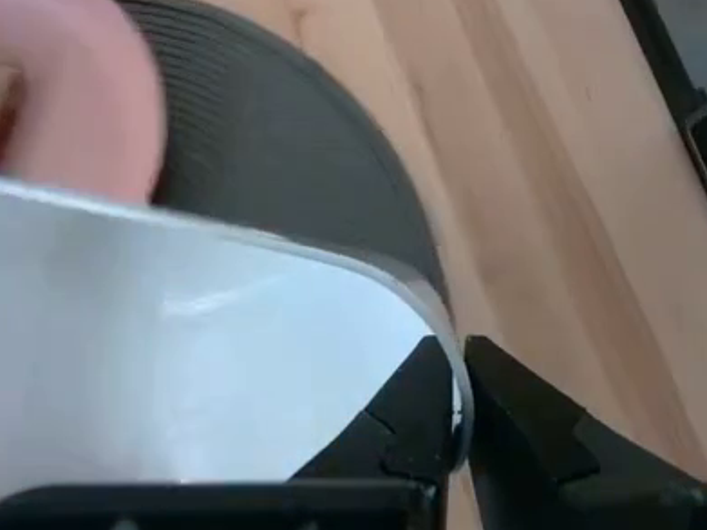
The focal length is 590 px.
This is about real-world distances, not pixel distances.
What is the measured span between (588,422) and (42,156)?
308mm

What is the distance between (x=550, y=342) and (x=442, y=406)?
0.792ft

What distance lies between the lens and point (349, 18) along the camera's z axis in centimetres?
32.9

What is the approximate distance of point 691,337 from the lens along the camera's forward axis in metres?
0.300

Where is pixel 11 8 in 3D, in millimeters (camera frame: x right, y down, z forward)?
(-175, -132, 313)

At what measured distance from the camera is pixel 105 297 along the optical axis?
0.536 feet

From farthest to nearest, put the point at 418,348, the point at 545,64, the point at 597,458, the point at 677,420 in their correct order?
the point at 545,64 > the point at 677,420 > the point at 418,348 > the point at 597,458

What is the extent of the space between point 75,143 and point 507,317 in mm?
237

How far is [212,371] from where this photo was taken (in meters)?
0.161

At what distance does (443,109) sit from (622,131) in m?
0.103

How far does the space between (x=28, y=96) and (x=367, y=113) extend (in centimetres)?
17.3

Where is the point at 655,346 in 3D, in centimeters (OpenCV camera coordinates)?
(16.1, 4.3, 29.9)

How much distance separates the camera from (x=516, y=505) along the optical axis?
0.070 m

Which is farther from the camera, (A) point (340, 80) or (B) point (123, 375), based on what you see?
(A) point (340, 80)

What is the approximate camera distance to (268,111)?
12.50 inches

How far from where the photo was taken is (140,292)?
16.2cm

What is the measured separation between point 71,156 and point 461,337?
0.712 ft

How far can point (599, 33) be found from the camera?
329 mm

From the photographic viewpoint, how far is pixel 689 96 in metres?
0.320

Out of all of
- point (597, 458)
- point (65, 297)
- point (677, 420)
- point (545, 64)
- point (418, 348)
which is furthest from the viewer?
point (545, 64)

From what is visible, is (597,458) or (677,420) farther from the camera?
(677,420)

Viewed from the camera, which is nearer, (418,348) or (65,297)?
(418,348)

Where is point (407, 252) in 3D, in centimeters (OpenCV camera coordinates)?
(2.9, -0.7, 30.6)
